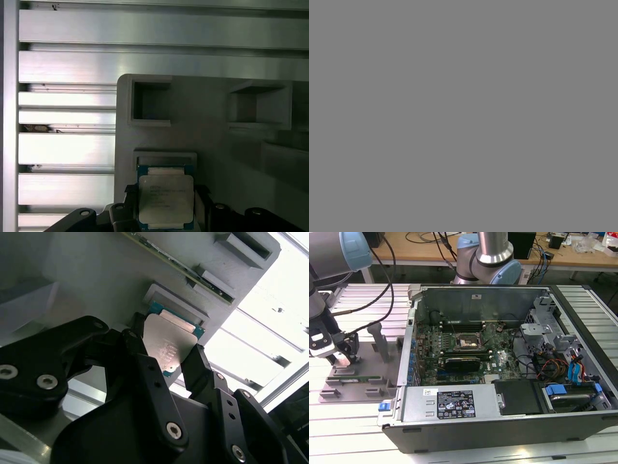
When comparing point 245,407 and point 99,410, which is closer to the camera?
point 99,410

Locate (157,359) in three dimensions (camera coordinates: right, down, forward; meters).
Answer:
(0.003, 0.009, 0.151)

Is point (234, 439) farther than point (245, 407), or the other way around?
point (245, 407)

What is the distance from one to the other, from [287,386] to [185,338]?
0.163 m

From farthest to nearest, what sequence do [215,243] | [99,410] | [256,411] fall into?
1. [215,243]
2. [256,411]
3. [99,410]

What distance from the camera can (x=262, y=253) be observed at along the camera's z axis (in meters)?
0.128

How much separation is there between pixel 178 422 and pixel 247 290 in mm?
139

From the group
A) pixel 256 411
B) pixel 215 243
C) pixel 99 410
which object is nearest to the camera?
pixel 99 410

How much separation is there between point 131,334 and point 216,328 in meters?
0.098

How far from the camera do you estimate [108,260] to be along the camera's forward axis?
15.1 cm

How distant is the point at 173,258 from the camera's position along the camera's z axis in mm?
147

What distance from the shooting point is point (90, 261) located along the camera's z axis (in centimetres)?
15.2

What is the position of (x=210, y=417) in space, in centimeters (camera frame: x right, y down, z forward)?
(2.6, 3.2, 8.7)

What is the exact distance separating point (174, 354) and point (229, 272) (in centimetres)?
8.0

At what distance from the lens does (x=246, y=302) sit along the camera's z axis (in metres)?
0.174

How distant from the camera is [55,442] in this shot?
5.5 centimetres

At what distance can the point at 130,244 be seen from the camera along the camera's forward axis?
0.146 meters

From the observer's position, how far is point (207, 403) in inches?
3.89

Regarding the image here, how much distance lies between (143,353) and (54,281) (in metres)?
0.114

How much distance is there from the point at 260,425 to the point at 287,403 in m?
1.553

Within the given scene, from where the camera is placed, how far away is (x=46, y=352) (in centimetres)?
7.3

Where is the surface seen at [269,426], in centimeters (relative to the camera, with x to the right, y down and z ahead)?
(5.5, 3.8, 9.0)
